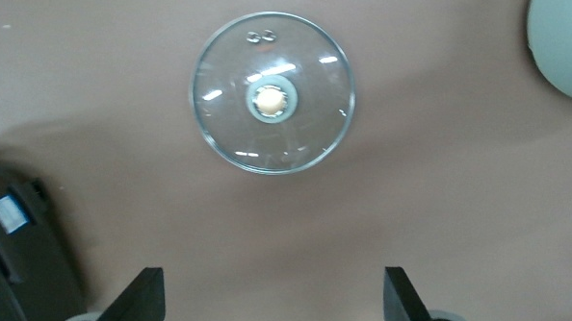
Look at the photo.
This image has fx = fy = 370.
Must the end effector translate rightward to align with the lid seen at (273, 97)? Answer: No
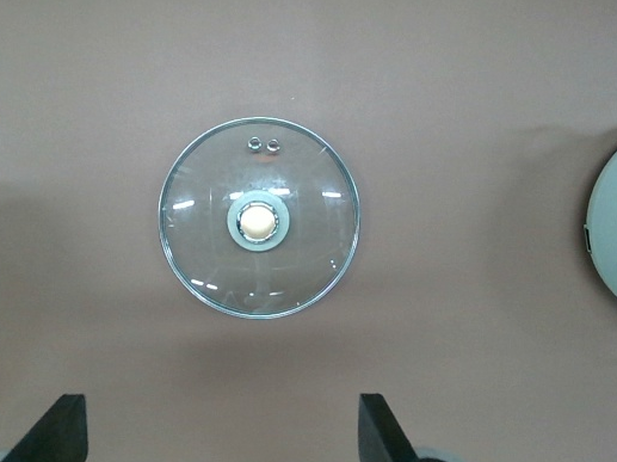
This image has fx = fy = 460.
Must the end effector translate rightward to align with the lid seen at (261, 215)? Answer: Yes
